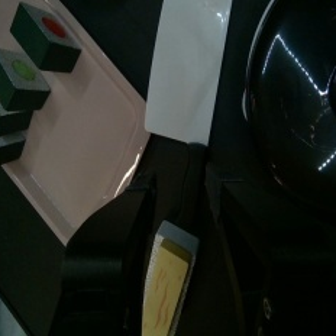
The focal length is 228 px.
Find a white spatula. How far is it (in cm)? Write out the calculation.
Pixel: (186, 54)
Edge pixels: (154, 44), (222, 56)
Size in pixels = √((222 - 154)² + (56 - 44)²) = 69 px
Real size ≈ 5.4 cm
Distance from the camera = focal length × real size / size in pixels = 228 × 5.4 / 69 = 17.8 cm
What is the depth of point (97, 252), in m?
0.072
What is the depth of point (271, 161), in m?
0.165
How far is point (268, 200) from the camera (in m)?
0.094
